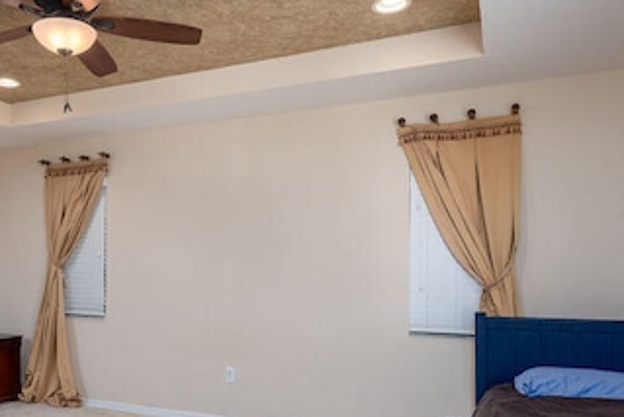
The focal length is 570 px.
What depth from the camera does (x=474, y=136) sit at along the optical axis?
156 inches

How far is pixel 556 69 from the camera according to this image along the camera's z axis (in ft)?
12.3

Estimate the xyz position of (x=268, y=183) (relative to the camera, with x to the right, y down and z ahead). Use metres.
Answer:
(-0.35, -0.19, 4.47)

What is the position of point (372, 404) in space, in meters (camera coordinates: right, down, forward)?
(0.41, 1.39, 4.04)

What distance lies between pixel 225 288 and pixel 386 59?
208 centimetres

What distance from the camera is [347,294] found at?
4.19 m

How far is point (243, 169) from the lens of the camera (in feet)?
15.0

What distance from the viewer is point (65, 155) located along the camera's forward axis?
5142 mm

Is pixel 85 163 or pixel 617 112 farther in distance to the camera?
pixel 85 163

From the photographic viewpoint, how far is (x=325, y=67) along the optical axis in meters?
3.79

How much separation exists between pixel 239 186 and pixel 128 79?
1.16 meters

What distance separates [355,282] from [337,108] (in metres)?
1.27

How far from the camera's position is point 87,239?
5.02 m

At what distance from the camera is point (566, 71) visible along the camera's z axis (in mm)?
3803

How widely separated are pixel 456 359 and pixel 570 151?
147cm

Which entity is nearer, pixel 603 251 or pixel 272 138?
pixel 603 251

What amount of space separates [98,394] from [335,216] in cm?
266

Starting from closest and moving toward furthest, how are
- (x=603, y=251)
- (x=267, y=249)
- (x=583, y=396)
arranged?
(x=583, y=396), (x=603, y=251), (x=267, y=249)

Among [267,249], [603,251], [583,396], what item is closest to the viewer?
[583,396]

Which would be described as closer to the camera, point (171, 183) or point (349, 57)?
point (349, 57)

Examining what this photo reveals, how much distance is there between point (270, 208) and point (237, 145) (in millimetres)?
583

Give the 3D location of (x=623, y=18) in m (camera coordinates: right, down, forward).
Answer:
(1.43, -0.87, 3.06)

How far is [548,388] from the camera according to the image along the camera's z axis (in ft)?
10.4
